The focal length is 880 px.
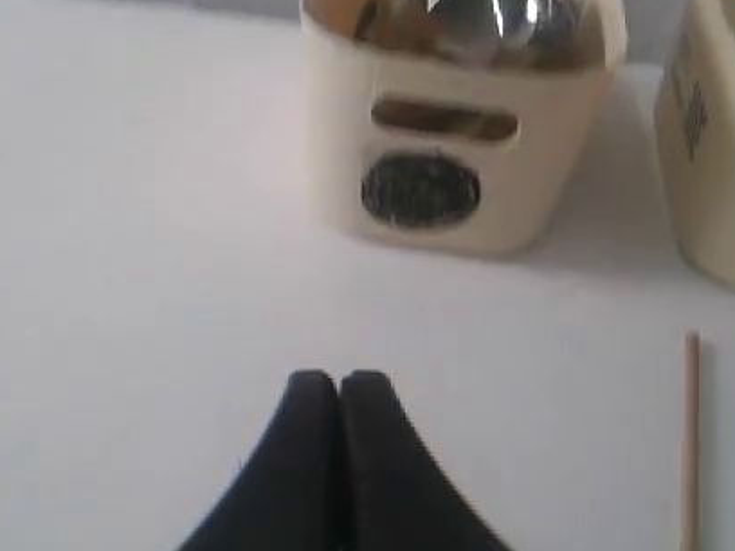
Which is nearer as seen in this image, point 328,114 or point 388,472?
point 388,472

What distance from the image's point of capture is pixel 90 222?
0.51 metres

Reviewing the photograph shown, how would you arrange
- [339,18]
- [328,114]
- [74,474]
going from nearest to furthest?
[74,474], [328,114], [339,18]

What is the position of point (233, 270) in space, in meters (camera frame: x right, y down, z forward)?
(-0.075, -0.002, 0.494)

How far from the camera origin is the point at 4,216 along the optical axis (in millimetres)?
506

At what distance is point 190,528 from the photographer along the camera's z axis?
377mm

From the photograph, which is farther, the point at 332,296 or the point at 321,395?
the point at 332,296

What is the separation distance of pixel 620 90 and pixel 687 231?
192 millimetres

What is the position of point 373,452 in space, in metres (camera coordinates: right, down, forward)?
(0.001, 0.018, 0.095)

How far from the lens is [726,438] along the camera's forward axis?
0.45m

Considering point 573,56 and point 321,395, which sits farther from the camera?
point 573,56

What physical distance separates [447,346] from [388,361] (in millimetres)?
35

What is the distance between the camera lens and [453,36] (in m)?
0.54

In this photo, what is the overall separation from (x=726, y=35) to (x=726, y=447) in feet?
0.72

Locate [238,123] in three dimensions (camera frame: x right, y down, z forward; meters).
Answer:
(-0.089, -0.105, 0.603)

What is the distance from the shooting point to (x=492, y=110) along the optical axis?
449 millimetres

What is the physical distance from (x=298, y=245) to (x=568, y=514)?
0.681 ft

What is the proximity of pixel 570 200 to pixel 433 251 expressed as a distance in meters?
0.11

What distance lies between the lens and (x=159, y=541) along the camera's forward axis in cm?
37.1

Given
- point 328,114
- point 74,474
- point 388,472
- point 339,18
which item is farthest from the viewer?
point 339,18

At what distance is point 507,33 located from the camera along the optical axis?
524 mm

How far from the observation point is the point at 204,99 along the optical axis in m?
0.62
